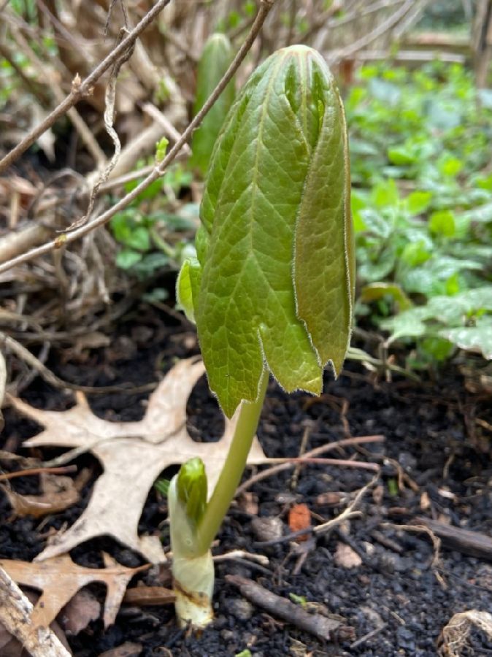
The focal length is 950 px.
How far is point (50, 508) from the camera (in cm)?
29.0
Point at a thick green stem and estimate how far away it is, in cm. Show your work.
Position in the image: (231, 470)
Opposite edges: (199, 553), (266, 371)
Span in pixels = √((266 - 199)² + (553 - 371)²) = 194 px
True span ≈ 5.2 cm
Distance from the camera = focal length · true span / span in pixels = 950 · 5.2 / 194 = 25.5 cm
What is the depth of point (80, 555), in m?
0.28
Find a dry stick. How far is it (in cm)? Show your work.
Position in the image: (307, 455)
Opposite edges: (236, 492), (383, 436)
Span in pixels = √((383 - 236)² + (492 - 436)²) = 157 px
True span ≈ 5.3 cm
Distance from the camera = focal length · true span / span in pixels = 950 · 5.3 / 157 = 32.1 cm
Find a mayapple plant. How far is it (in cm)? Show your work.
Position in the image: (265, 277)
Opposite edges: (195, 623), (309, 50)
Span in pixels = √((309 - 195)² + (623 - 50)²) = 584 px
True span ≈ 13.4 cm
Distance from the camera = focal length · true span / span in pixels = 950 · 13.4 / 584 = 21.8 cm
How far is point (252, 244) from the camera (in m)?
0.21
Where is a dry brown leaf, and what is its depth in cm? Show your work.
Position in the image: (132, 458)
Opposite edges: (38, 555), (202, 373)
Span in pixels = √((202 - 38)² + (555 - 373)²) = 245 px
True span ≈ 8.2 cm
Distance from the camera = focal length · true span / span in pixels = 950 · 8.2 / 245 = 31.8 cm
